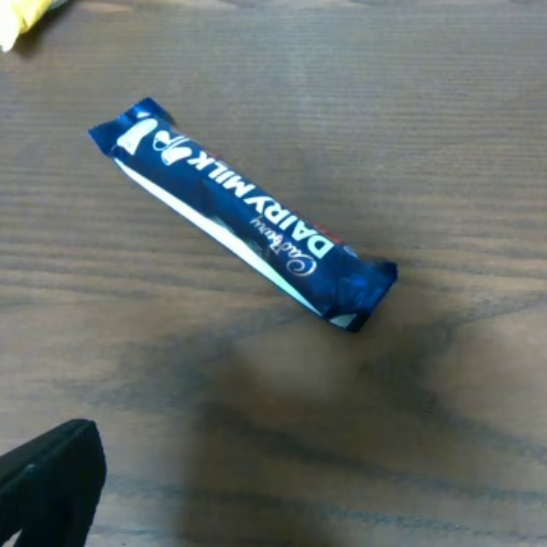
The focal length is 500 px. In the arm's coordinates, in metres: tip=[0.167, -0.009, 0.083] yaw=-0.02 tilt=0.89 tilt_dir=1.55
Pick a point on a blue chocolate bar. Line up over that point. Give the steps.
Blue chocolate bar: pixel (341, 283)
Spot straight below the gripper: (321, 475)
Error right in the picture ≈ 0.007 m
Error up in the picture ≈ 0.068 m
Picture right, in the arm's axes = (cos(yaw), sin(yaw)) = (cos(-0.02), sin(-0.02)) = (1.000, -0.020)
Picture up, in the arm's axes = (-sin(yaw), cos(yaw)) = (0.020, 1.000)
Move = error right × picture right + error up × picture up = 0.007 × (1.000, -0.020) + 0.068 × (0.020, 1.000) = (0.008, 0.068) m
New position = tip + move = (0.167, -0.009) + (0.008, 0.068) = (0.175, 0.059) m
Distance to move = √(0.008² + 0.068²) = 0.068 m
Lined up before the move (within 0.02 m)? 0.068 ≥ 0.02, so no
